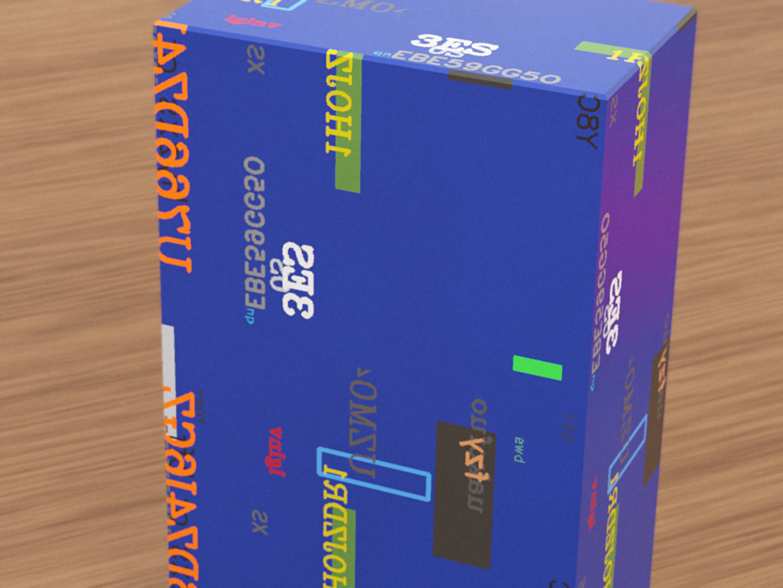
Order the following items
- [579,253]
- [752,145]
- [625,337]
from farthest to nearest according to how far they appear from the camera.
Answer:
[752,145]
[625,337]
[579,253]

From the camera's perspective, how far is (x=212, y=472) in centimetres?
46.6

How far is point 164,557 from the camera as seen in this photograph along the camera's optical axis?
0.56 meters

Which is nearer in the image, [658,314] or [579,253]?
[579,253]

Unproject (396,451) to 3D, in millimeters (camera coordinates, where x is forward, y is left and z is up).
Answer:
(445, -1, -32)

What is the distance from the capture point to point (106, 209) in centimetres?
75.6

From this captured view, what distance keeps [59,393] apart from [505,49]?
0.26 metres

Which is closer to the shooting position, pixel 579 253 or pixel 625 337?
pixel 579 253

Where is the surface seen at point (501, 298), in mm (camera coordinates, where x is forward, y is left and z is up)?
(421, -21, -1)

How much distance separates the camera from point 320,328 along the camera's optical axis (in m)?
0.44

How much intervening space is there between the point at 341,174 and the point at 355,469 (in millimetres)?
65

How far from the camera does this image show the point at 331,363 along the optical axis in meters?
0.44

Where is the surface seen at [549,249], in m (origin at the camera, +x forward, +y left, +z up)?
(0.412, -0.030, 0.008)

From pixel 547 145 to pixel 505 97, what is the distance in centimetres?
1.2

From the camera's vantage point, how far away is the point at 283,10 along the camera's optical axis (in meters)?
0.43

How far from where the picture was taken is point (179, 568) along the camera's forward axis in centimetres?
48.1

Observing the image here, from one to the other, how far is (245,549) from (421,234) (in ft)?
0.30

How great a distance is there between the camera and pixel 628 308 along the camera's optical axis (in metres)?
0.44

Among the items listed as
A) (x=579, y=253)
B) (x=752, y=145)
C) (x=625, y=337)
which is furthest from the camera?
(x=752, y=145)

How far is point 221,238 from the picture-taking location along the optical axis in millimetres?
442

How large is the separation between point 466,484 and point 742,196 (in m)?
0.36

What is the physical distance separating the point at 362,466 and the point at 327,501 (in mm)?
13

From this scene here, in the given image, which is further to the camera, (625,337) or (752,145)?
(752,145)
